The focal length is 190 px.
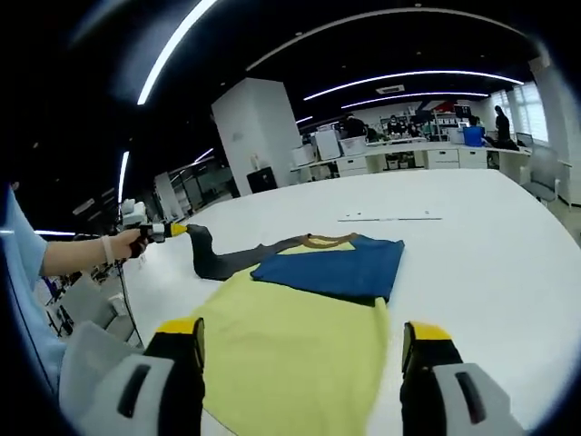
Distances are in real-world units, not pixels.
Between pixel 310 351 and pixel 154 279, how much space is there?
2.173 feet

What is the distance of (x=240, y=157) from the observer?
2900 mm

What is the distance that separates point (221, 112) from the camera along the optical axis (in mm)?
2672

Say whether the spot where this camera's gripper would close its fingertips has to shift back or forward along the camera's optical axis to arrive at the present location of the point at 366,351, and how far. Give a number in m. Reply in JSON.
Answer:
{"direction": "forward", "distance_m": 0.053}

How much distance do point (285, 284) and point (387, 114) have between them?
20.089 feet

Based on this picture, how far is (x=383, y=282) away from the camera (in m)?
0.26

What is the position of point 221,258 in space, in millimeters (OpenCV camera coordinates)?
(-233, 79, 537)

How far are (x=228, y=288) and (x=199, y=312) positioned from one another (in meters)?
0.08

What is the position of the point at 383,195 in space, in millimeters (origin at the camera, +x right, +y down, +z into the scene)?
(285, -123, 604)

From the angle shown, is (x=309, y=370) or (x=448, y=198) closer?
(x=309, y=370)

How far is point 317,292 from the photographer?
298 millimetres

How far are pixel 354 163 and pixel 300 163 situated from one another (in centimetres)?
82.0

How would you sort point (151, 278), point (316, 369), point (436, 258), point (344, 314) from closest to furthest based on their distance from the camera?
1. point (316, 369)
2. point (344, 314)
3. point (436, 258)
4. point (151, 278)

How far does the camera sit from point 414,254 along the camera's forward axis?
1.003 feet

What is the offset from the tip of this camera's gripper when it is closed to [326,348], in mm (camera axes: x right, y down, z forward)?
(21, 87, 75)

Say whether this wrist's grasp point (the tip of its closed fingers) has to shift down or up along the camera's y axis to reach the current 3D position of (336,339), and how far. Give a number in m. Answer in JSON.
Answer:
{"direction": "down", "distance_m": 0.079}

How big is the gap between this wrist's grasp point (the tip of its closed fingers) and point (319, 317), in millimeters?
142

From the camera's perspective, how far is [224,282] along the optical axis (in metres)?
0.39

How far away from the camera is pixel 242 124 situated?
2607 millimetres

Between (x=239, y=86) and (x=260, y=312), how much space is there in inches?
130.24

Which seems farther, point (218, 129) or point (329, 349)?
point (218, 129)

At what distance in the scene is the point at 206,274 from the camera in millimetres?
460

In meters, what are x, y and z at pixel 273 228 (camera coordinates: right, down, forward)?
(-0.088, -0.011, 0.638)

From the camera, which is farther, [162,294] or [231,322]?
[162,294]

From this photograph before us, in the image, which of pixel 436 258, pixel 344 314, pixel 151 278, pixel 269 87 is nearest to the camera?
pixel 344 314

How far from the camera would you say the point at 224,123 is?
2750mm

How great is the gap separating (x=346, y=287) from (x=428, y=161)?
2228 mm
